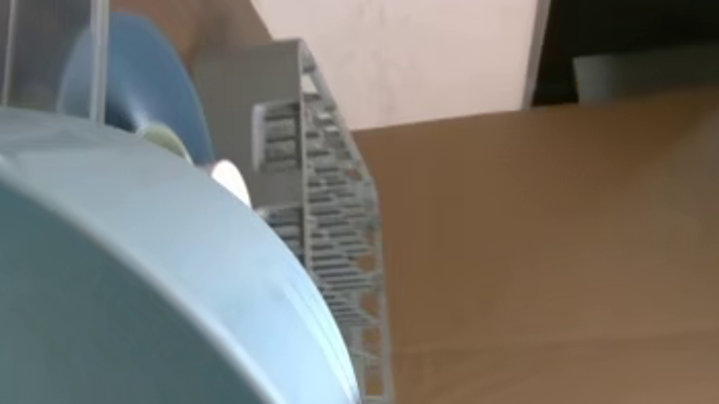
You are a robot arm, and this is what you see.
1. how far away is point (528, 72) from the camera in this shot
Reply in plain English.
Point (528, 72) lies at roughly 107.3 cm from the camera.
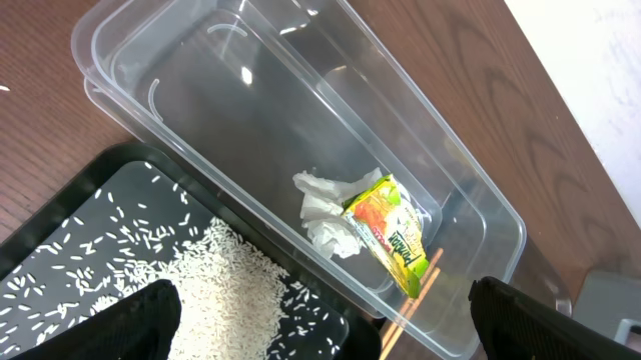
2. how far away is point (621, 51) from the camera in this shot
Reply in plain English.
Point (621, 51) lies at roughly 39.8 cm from the camera.
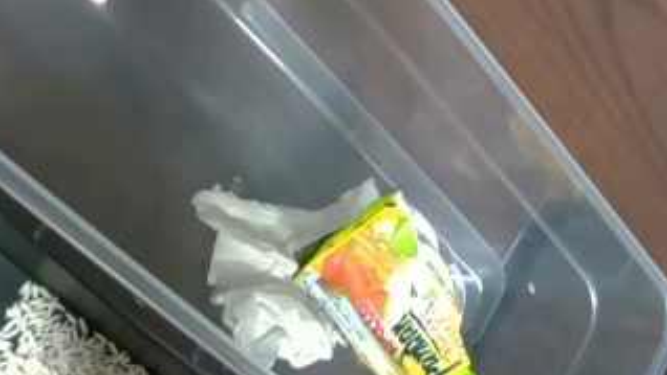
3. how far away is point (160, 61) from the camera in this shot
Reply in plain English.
Point (160, 61) lies at roughly 27.7 cm from the camera.
